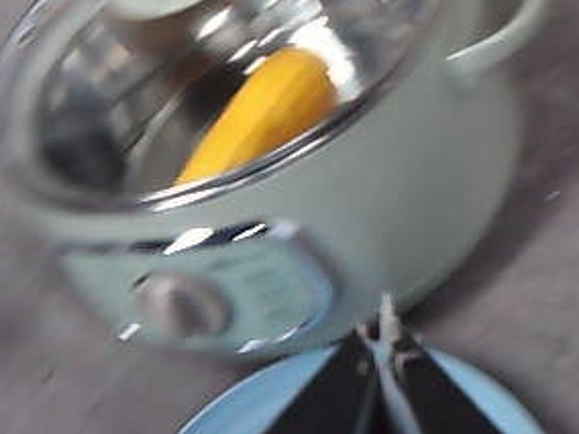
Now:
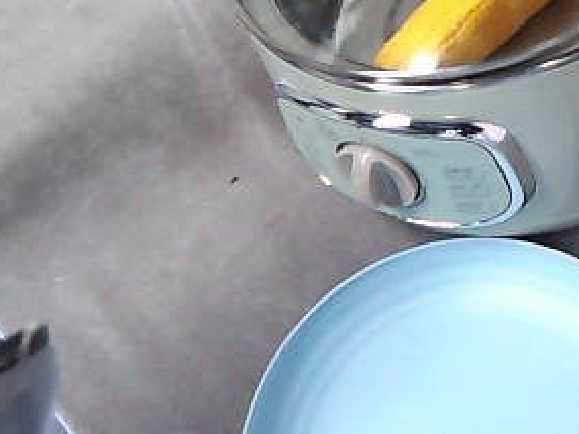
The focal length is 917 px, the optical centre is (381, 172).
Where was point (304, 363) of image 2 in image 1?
out of view
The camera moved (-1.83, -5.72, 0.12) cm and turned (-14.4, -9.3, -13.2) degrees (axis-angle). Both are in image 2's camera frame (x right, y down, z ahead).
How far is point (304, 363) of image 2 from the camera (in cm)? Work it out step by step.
Match in image 1: out of view, so can't triangulate
Depth: about 43.8 cm
